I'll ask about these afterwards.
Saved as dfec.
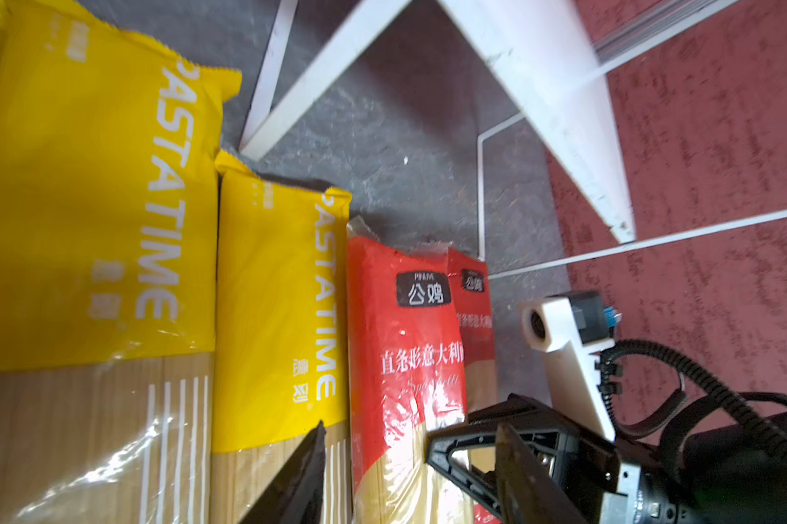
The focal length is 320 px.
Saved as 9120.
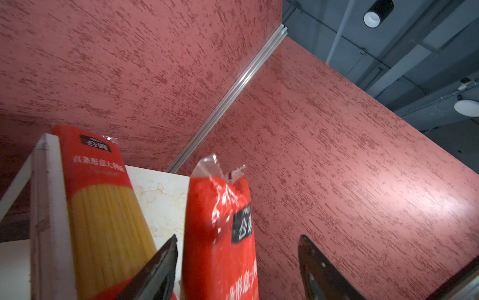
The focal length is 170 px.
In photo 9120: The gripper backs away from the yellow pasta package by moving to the right.
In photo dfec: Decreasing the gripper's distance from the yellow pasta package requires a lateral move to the left.
